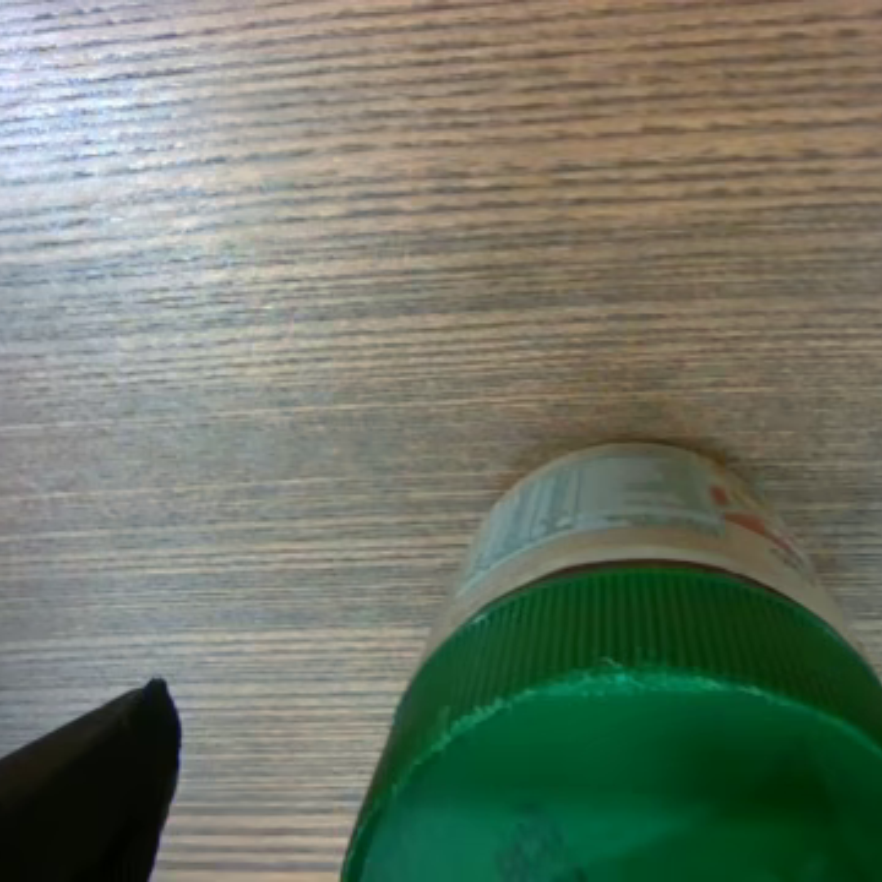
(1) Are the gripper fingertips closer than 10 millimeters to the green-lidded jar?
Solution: no
